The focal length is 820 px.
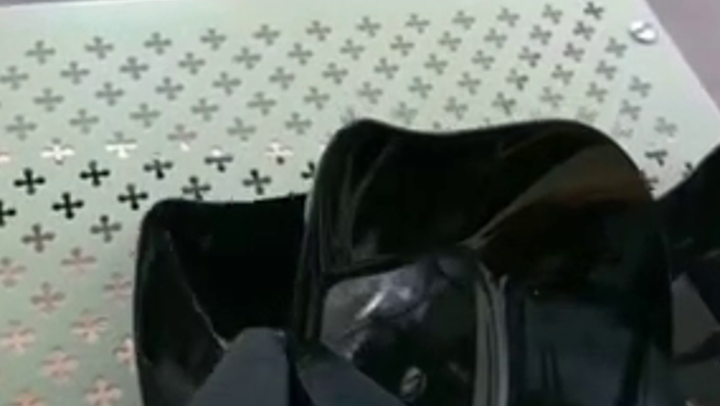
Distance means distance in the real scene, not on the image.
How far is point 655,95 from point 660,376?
126 mm

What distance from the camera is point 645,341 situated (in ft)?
0.543

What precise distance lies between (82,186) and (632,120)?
0.161 meters

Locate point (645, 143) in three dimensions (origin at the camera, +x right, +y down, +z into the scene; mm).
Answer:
(81, -17, 254)

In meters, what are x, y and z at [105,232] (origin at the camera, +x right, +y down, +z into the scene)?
(-0.061, 0.007, 0.189)

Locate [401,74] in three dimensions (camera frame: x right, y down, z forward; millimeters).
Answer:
(11, -37, 243)

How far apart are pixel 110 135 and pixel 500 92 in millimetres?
114

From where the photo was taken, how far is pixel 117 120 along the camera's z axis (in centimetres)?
20.7

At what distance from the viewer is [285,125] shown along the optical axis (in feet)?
0.726

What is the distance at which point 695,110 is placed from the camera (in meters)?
0.268

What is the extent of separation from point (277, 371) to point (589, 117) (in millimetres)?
185

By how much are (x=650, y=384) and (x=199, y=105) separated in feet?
0.413

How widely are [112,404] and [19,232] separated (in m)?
0.048

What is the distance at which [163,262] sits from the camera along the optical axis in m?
0.167

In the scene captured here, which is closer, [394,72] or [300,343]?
[300,343]

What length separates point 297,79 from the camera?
0.759ft

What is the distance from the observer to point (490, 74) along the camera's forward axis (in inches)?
9.95

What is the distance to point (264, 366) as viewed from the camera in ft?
0.304

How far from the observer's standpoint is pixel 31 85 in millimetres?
204
